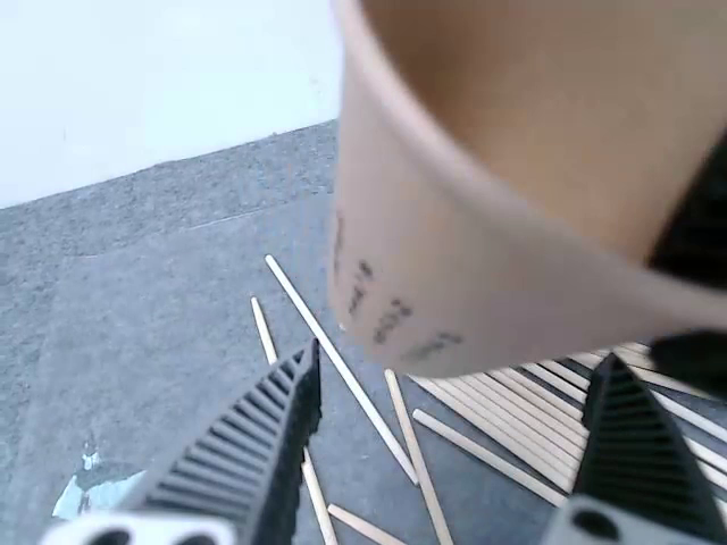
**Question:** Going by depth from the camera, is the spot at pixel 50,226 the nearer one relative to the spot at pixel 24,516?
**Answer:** no

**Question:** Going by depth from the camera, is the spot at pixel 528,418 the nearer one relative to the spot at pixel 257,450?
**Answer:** no

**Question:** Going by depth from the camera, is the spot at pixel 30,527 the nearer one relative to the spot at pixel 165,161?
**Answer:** yes

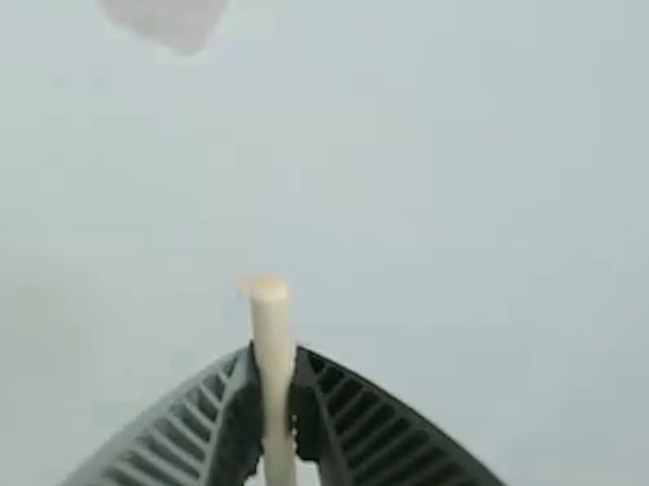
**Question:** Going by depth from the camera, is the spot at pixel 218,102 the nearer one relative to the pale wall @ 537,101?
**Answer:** yes

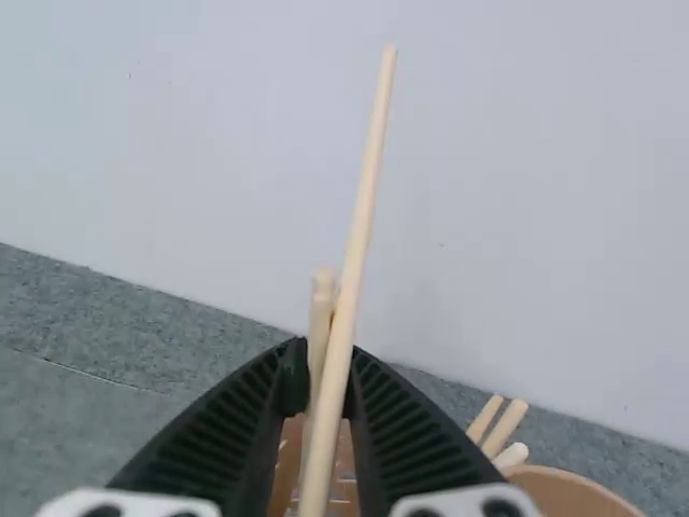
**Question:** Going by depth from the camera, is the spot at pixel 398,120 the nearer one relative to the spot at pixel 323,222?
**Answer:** yes

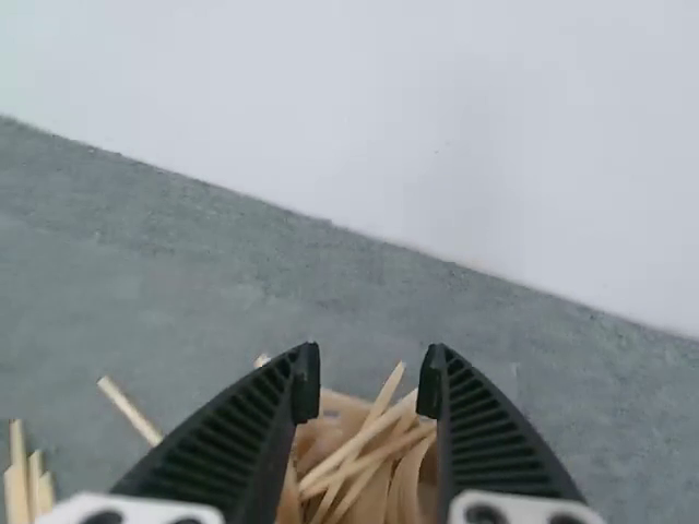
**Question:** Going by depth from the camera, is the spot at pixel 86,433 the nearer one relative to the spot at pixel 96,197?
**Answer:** yes

